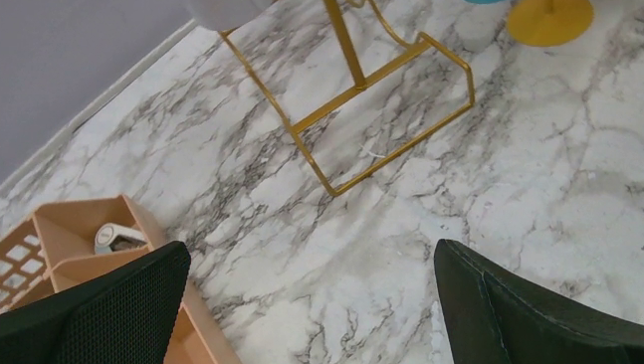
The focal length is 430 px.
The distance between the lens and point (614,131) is 32.3 cm.
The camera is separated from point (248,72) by 51.6 cm.
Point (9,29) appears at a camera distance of 54.4 cm.
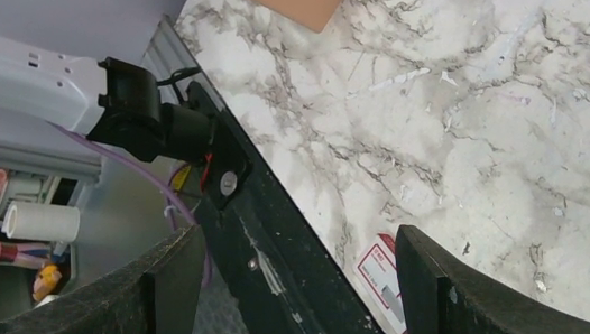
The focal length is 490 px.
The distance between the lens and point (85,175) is 86.9 cm.
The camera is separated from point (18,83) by 43.7 cm.
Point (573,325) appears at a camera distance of 7.1 cm.
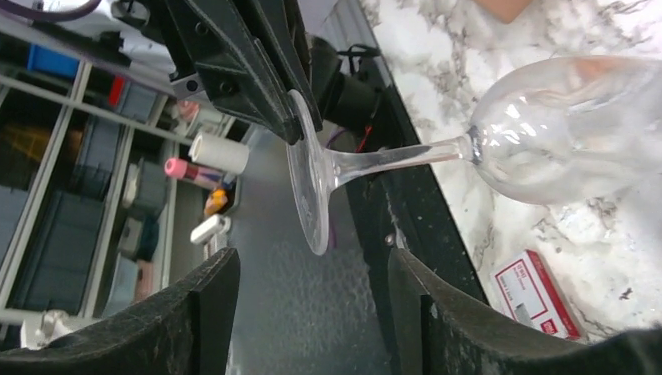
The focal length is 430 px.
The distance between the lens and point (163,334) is 8.1 cm.
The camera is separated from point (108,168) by 237.7 cm.
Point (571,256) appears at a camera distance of 30.3 cm.
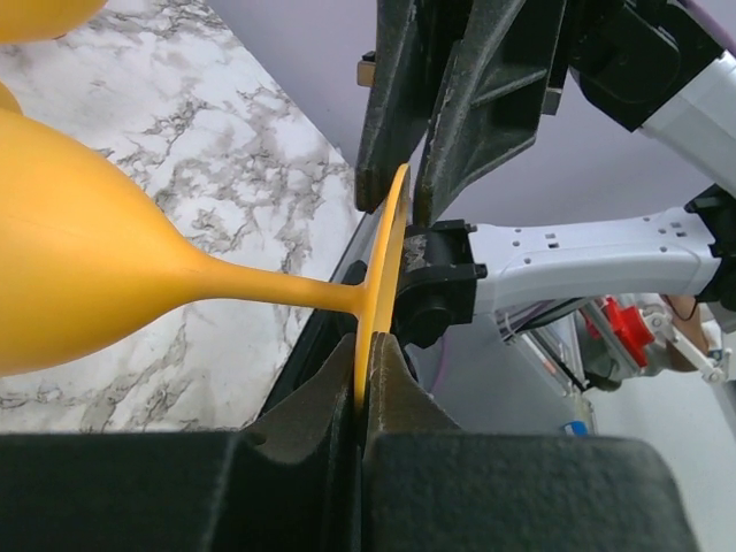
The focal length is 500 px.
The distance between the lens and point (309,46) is 63.0 cm.
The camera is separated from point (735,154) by 30.1 cm.
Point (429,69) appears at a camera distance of 16.1 cm.
